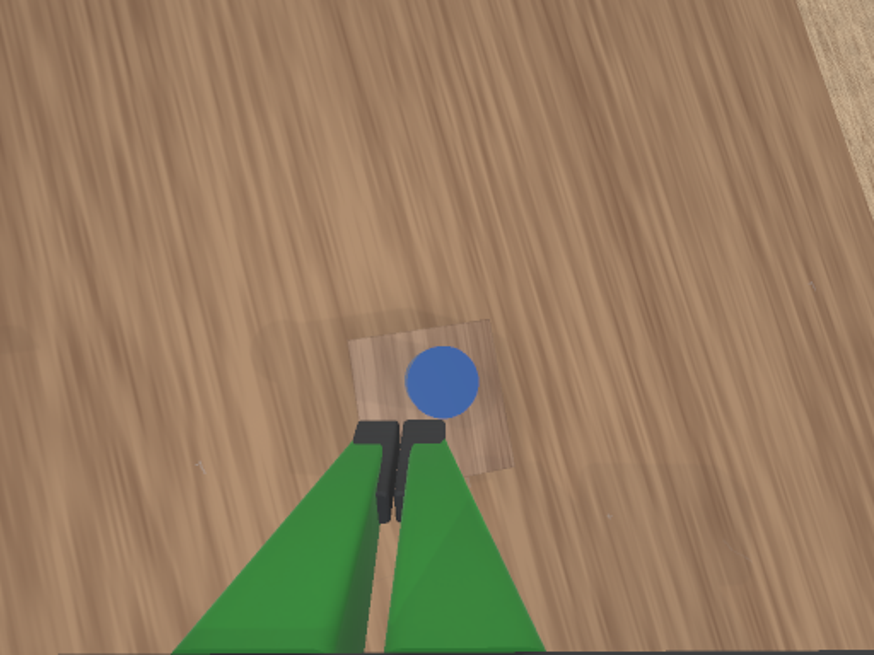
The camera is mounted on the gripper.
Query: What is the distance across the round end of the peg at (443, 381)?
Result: 26 mm
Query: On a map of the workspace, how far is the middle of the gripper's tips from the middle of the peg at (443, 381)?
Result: 20 mm
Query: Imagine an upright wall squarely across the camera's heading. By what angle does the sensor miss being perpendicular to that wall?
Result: 9°
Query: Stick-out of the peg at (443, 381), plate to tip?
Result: 18 mm
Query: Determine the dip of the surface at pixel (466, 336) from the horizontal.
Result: 0°
